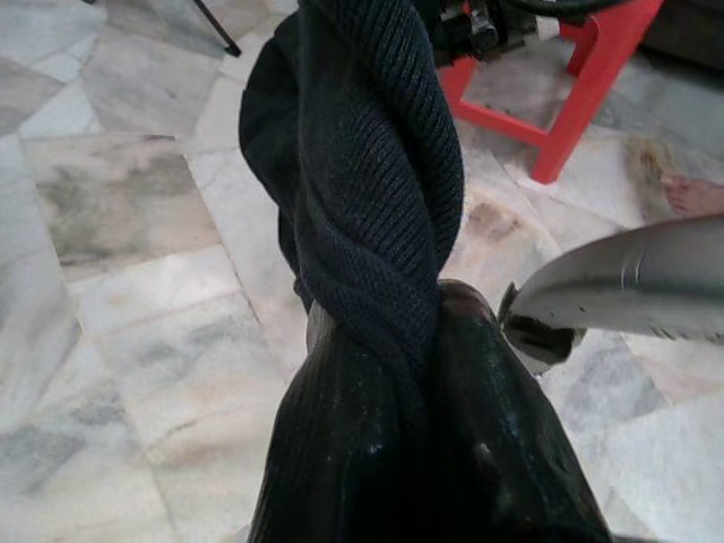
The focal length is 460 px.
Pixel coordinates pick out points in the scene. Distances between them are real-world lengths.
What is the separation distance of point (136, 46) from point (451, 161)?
1.24 metres

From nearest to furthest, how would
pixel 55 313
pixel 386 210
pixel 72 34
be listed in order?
1. pixel 386 210
2. pixel 55 313
3. pixel 72 34

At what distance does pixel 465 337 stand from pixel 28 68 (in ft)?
4.36

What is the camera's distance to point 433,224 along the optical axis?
7.4cm

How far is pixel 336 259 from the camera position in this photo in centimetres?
6.6

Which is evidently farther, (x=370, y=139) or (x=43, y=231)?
(x=43, y=231)

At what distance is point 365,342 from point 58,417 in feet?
3.06

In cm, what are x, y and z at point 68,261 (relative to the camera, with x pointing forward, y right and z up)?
(88.3, -58.4, 1.6)

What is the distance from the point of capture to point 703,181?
1.00m

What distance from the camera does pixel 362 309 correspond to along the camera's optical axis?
0.208 feet

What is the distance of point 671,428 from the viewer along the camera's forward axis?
2.699 ft

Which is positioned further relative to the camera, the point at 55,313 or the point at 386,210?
the point at 55,313

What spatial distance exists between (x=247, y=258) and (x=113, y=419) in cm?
36.6

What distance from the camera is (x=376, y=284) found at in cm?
6.4

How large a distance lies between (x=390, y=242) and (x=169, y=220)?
3.115ft

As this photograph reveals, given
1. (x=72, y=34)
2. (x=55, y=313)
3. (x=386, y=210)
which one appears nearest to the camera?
(x=386, y=210)

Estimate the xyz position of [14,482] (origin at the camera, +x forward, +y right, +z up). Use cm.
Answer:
(74.8, -58.3, -35.1)

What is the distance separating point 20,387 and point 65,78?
0.68 metres

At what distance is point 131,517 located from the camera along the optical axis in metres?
0.74

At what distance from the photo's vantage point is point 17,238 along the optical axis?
0.90 meters

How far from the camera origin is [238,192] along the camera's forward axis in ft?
3.10

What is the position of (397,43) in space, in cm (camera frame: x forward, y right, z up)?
(6.5, 0.4, 3.3)

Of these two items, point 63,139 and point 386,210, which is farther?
point 63,139
